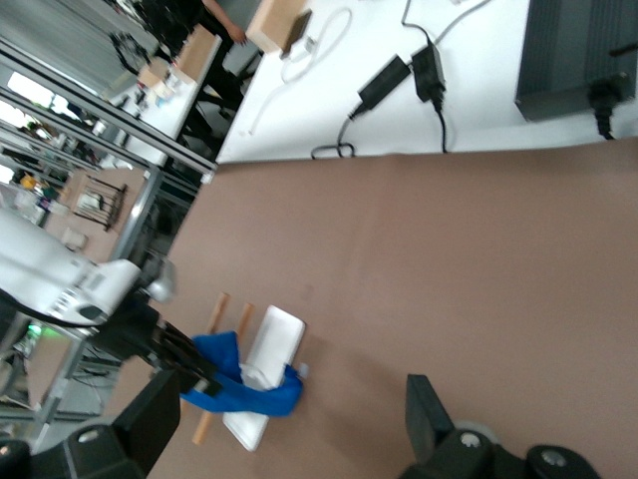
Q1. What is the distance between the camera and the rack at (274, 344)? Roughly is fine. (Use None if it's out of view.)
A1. Close to 0.72 m.

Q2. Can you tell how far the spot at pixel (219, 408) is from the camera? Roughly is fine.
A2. 0.58 m from the camera.

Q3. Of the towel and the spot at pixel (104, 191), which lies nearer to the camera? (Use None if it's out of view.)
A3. The towel is the nearer one.

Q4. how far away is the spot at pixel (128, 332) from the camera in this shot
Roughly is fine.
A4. Roughly 0.48 m from the viewpoint.

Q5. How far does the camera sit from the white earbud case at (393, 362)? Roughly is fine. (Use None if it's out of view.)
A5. None

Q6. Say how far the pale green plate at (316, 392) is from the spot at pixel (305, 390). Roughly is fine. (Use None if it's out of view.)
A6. None

